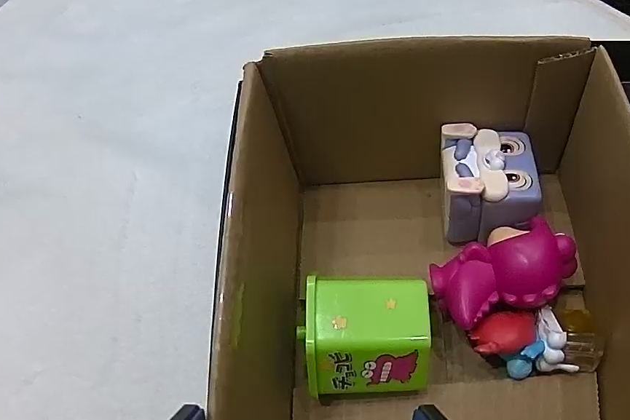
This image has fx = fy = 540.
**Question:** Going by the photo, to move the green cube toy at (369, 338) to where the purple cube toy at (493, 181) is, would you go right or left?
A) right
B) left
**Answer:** A

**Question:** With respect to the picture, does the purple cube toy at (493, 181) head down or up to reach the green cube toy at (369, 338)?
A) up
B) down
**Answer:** B

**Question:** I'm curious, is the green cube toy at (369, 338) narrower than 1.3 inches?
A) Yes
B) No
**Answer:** B

